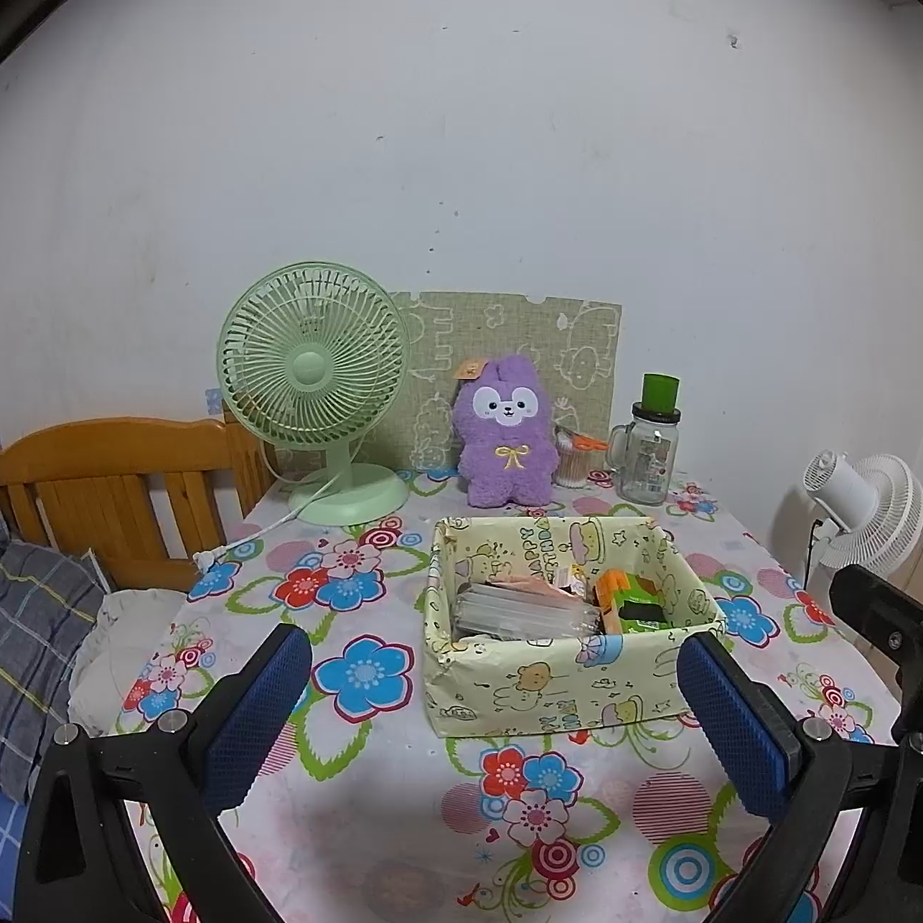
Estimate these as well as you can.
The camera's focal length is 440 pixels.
**Question:** With the gripper camera view in mind, would the purple plush bunny be narrower than 2.7 in? (yes/no)
**Answer:** no

**Question:** Which direction, right or left, would a robot push the wooden headboard at column 125, row 448 to get it to the green lid?
**Answer:** right

**Question:** Find the box at column 556, row 685 in the image. Is the wooden headboard at column 125, row 448 to the right or left of it?
**Answer:** left

**Question:** The wooden headboard at column 125, row 448 stays where it is. Does the box at column 556, row 685 need to move up or down in the image to get there?
**Answer:** up

**Question:** If the robot picked up the wooden headboard at column 125, row 448, which horizontal direction would it need to carry it to reach the purple plush bunny?
**Answer:** right

**Question:** The green lid is the goal; which way does the box at column 556, row 685 move relative to the camera: farther or closer?
**Answer:** farther

**Question:** With the purple plush bunny as the fixed target, is the box at column 556, row 685 moved down or up in the image?
**Answer:** up

**Question:** When the box at column 556, row 685 is moved over to the purple plush bunny, does it end up farther from the camera or closer to it?
**Answer:** farther

